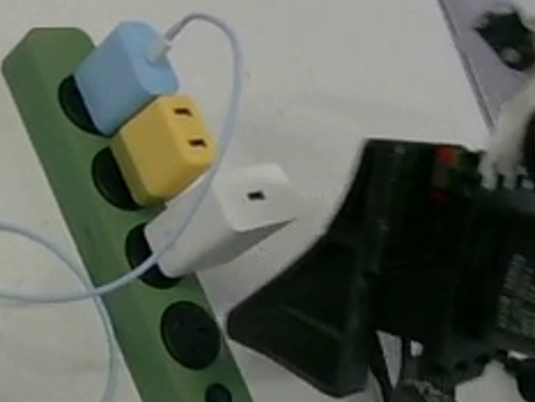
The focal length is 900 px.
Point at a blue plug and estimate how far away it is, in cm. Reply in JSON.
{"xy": [118, 79], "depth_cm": 45.3}
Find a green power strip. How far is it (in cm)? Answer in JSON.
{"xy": [191, 382], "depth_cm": 45.1}
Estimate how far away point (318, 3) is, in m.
0.708
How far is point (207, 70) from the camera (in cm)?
59.7
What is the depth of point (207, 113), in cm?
58.1
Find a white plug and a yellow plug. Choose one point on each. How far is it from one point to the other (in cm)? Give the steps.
White plug: at (251, 203), depth ≈ 43.1 cm
Yellow plug: at (164, 145), depth ≈ 44.2 cm
Gap across the image ≈ 5.1 cm
Depth gap = 44.2 − 43.1 = 1.1 cm
Distance = √(gap across the image² + depth gap²) = √(5.1² + 1.1²) = 5.2 cm
